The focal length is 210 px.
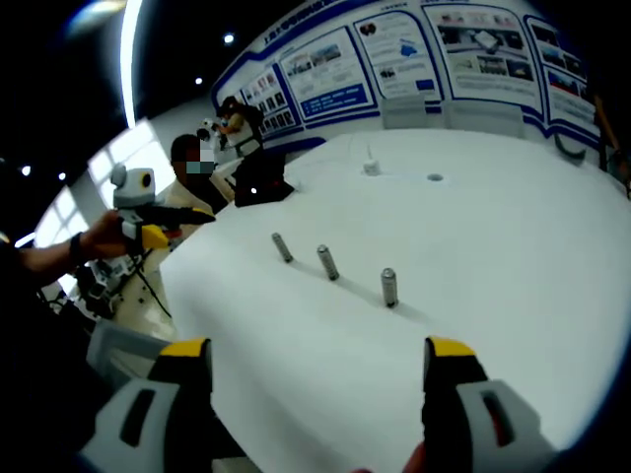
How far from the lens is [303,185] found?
620 millimetres

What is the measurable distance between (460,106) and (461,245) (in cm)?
84.0

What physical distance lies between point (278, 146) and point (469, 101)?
318.3cm

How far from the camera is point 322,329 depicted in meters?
0.232

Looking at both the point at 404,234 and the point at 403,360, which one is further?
the point at 404,234

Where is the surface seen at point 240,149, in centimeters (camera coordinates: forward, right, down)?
(214.5, -93.4, -112.7)

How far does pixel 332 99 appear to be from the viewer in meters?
2.048

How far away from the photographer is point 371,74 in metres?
1.550

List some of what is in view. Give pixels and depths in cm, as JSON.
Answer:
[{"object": "pins", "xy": [327, 263], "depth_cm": 26.8}]

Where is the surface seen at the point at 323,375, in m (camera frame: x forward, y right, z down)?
(0.185, 0.005, 0.137)

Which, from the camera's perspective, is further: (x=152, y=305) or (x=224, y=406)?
(x=152, y=305)

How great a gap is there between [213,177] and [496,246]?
118.3 cm

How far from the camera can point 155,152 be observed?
2.826 metres

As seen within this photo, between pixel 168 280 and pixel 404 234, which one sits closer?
pixel 404 234

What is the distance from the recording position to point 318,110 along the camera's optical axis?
2295 millimetres

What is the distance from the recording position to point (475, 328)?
15.9 cm

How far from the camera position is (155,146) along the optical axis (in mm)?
2789

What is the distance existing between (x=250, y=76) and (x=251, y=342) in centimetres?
368.8
